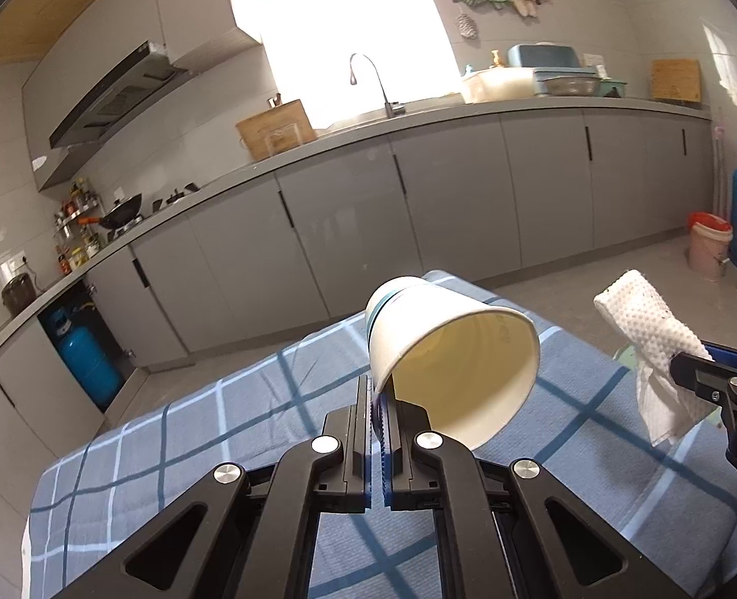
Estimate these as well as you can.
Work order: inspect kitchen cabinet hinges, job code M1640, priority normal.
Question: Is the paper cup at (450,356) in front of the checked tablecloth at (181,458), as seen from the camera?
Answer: yes

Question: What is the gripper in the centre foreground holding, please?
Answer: A paper cup

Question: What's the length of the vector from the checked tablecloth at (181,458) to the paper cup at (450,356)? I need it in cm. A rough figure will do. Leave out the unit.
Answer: 35

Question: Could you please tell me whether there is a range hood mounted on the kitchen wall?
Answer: Yes, there is.

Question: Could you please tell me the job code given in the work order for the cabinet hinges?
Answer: M1640

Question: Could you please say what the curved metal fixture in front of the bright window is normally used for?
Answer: Supplying water at the sink

